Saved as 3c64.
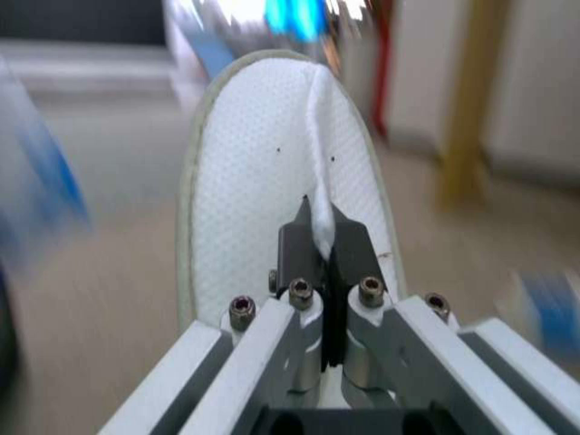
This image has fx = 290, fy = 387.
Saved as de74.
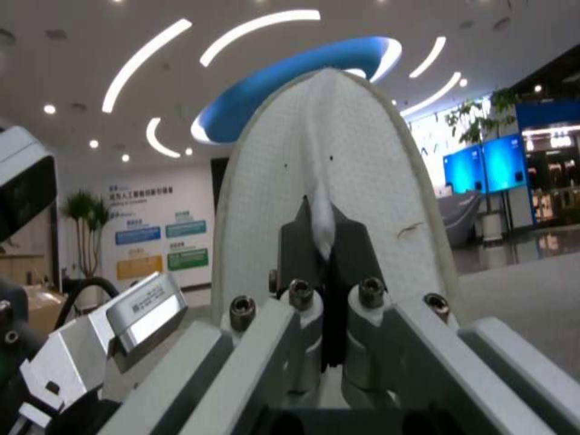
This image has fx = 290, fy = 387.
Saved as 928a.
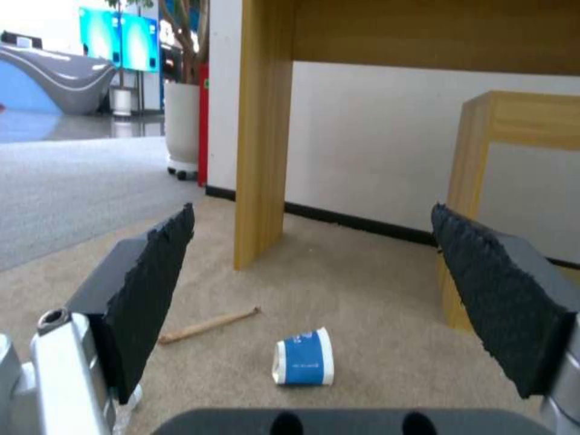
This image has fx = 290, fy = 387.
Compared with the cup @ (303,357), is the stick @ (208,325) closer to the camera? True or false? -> False
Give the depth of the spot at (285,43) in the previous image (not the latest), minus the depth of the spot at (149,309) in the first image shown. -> 378 centimeters
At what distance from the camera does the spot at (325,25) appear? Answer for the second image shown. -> 413 centimeters
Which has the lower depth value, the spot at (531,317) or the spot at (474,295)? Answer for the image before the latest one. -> The spot at (531,317)
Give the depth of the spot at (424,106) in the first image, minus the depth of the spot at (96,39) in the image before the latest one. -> -215 centimeters
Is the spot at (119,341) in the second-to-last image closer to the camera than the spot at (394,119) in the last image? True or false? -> True
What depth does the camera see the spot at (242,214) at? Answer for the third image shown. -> 96 centimeters
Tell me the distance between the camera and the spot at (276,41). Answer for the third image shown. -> 103 centimeters
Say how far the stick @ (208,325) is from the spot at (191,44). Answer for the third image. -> 178 centimeters
